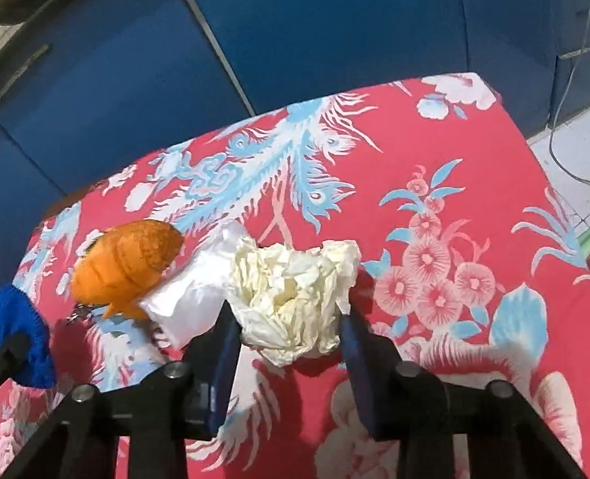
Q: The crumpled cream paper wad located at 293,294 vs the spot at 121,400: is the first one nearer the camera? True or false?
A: false
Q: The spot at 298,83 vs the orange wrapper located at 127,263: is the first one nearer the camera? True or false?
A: false
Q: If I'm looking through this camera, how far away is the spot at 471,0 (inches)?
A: 16.4 in
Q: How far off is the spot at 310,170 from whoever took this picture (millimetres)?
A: 206 mm
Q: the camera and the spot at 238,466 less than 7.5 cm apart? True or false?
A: false
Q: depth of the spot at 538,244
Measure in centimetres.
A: 12.3 cm
